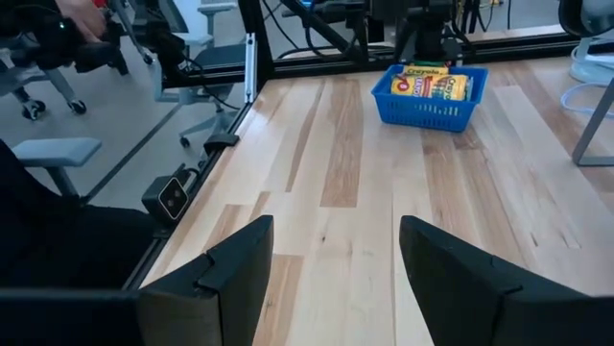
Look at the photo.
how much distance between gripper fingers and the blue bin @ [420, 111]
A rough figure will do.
roughly 41 cm
